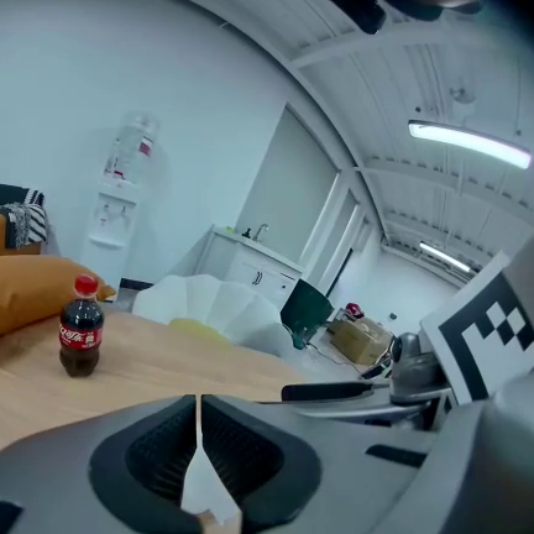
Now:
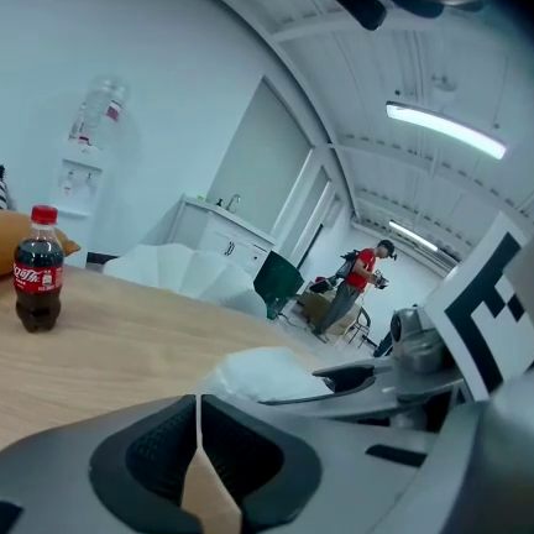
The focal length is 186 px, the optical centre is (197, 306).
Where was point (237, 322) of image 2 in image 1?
[261, 364]
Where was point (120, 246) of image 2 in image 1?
[152, 275]
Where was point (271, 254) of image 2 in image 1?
[299, 282]
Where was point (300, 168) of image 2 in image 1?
[328, 193]
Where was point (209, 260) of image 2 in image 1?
[236, 291]
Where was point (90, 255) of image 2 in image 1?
[124, 281]
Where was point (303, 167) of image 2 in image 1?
[330, 192]
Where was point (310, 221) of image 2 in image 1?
[339, 247]
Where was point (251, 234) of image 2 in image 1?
[279, 263]
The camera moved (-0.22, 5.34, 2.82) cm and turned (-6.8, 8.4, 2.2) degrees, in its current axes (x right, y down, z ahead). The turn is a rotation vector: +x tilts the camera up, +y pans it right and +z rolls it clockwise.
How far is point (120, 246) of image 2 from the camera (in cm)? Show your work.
In image 1: (152, 275)
Lens distortion: small
Without the rotation = (152, 275) rotated by (6.8, -8.4, -2.2) degrees = (118, 252)
Disparity in y = 252 − 246 = 6 px, too small to triangulate
Estimated depth ≈ 149.9 cm
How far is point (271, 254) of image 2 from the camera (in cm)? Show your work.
In image 1: (299, 282)
Lens distortion: too large to triangulate
Estimated depth ≈ 208.0 cm
